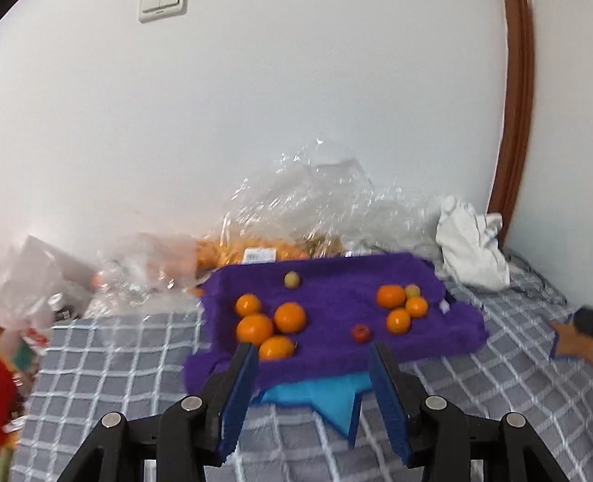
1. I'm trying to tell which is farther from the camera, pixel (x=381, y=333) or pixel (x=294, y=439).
pixel (x=381, y=333)
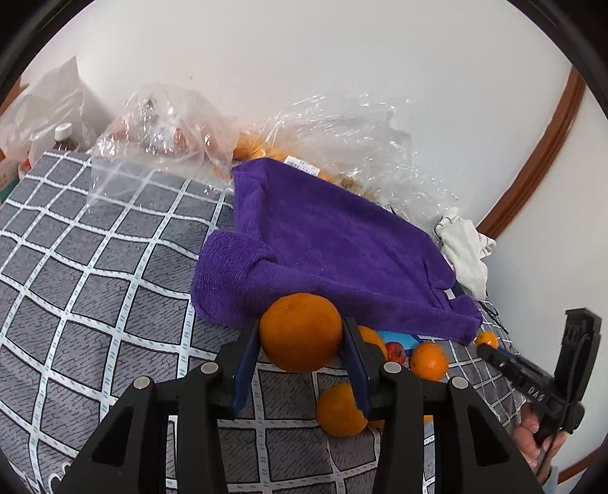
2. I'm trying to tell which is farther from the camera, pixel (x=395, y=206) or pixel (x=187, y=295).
pixel (x=395, y=206)
